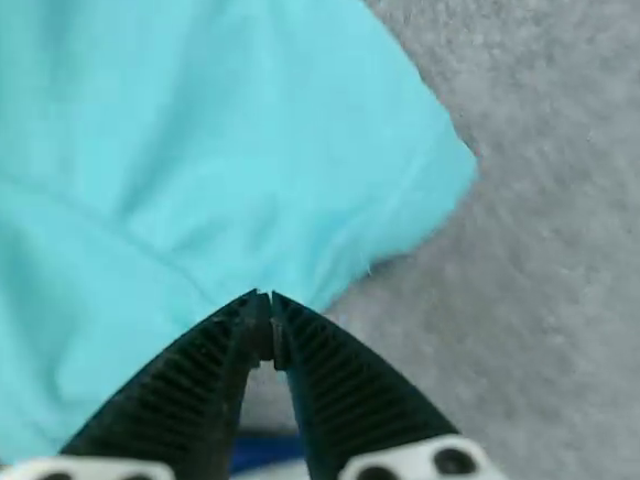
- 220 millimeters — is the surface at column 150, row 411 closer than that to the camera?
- Yes
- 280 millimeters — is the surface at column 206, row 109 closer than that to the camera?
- Yes
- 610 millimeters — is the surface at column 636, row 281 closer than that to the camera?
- Yes
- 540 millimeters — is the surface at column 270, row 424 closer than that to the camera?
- Yes
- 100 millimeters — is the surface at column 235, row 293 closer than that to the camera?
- No
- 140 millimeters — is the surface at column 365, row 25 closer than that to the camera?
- No
